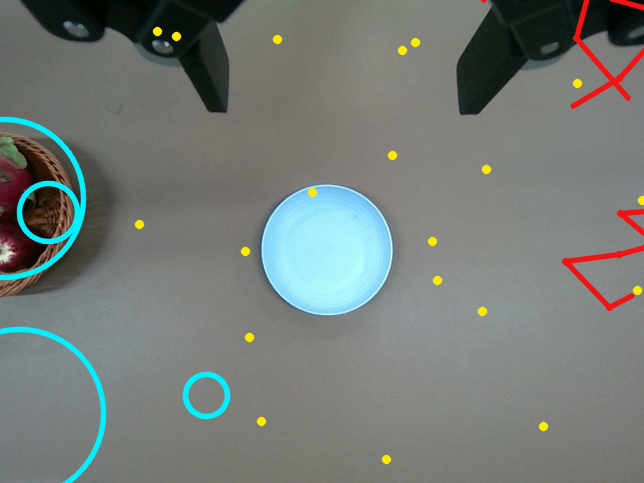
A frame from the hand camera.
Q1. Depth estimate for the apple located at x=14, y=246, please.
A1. 20.7 inches.

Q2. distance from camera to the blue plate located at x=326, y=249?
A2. 24.0 inches.

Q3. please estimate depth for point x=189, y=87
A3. 25.3 inches.

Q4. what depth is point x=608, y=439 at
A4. 23.1 inches.

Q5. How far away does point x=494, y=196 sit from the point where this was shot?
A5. 24.8 inches.

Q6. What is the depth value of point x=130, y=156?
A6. 24.7 inches.

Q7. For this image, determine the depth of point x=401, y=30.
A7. 26.0 inches.

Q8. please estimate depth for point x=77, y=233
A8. 24.1 inches.

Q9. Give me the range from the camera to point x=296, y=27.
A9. 25.9 inches.

